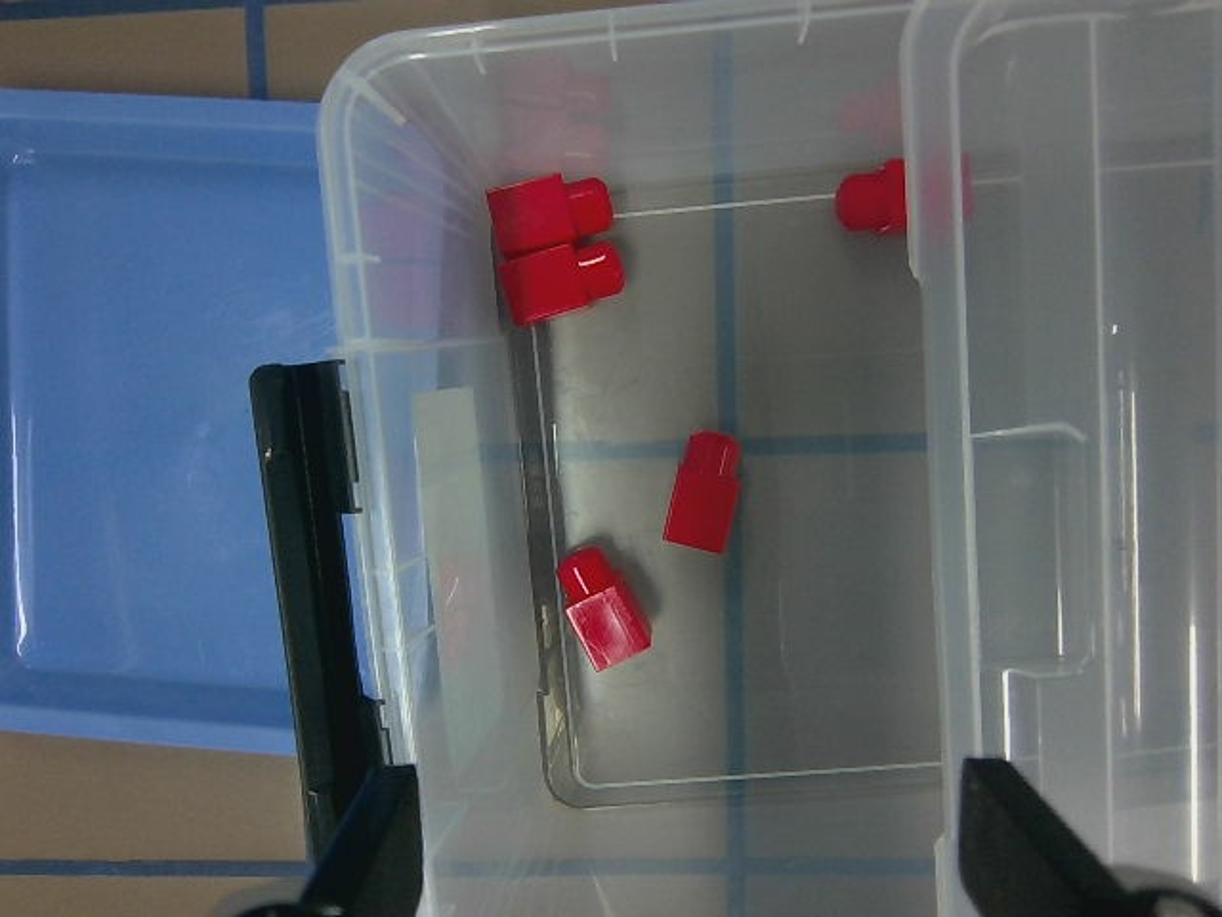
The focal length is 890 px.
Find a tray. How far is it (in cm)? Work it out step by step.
Location: (155, 421)
Edge pixels: (167, 98), (167, 744)
Span in pixels = 744 - 98 = 646 px
True span ~ 33.5 cm
Depth = focal length * true span / span in pixels = 890 * 33.5 / 646 = 46.2 cm
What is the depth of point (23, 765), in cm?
50.3
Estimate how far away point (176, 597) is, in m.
0.487
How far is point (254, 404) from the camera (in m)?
0.293
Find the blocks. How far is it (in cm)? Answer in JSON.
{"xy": [701, 491], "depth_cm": 42.9}
